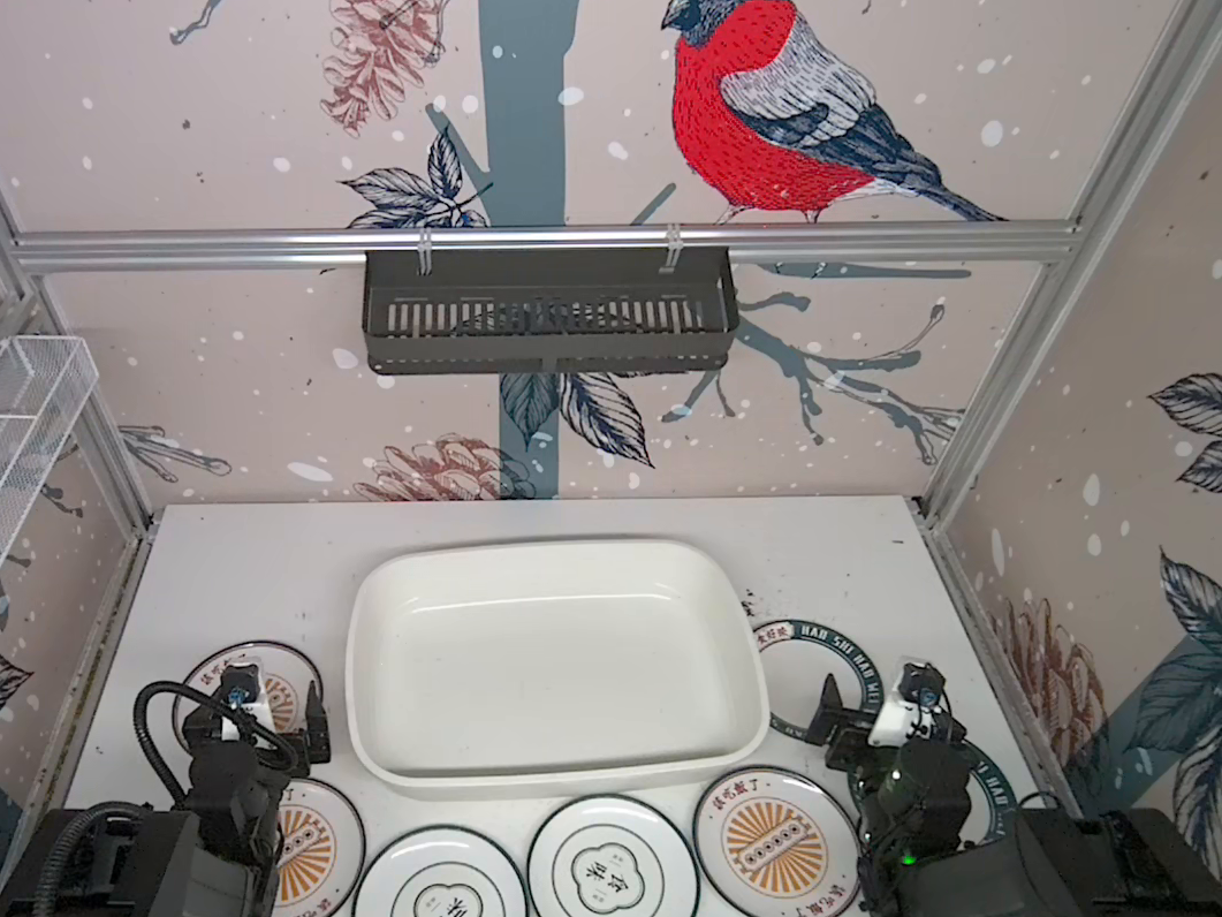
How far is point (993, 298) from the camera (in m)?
1.013
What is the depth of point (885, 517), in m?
1.228
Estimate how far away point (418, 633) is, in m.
1.086
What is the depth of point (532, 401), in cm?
114.8
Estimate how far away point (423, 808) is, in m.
0.937
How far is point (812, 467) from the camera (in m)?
1.226
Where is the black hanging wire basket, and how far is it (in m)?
(425, 311), 0.954 m
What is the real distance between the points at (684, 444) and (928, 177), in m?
0.430
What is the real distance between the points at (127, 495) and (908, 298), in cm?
108.1
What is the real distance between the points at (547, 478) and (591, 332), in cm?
24.3
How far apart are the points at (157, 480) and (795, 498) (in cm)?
95.0
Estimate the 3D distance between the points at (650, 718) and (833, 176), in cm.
64.2
